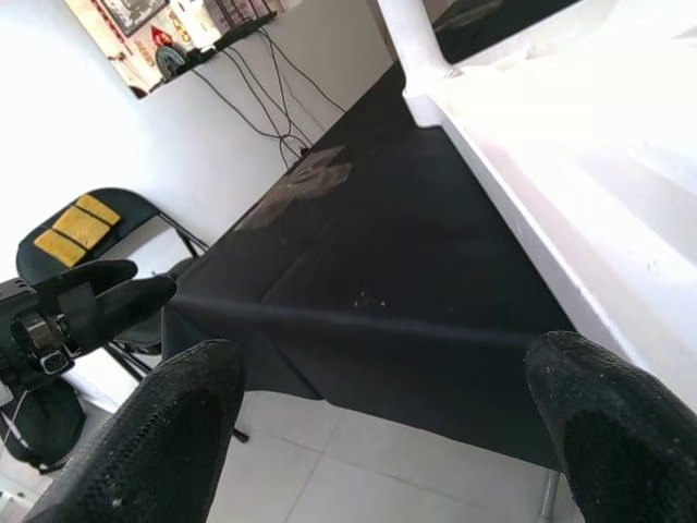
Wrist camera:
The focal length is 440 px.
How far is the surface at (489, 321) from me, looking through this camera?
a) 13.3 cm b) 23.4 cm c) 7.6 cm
b
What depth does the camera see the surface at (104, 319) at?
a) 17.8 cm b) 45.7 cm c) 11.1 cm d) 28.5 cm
d
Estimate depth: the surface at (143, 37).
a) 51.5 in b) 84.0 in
a
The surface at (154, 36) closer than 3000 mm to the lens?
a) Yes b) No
a
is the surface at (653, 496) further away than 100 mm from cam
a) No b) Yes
a
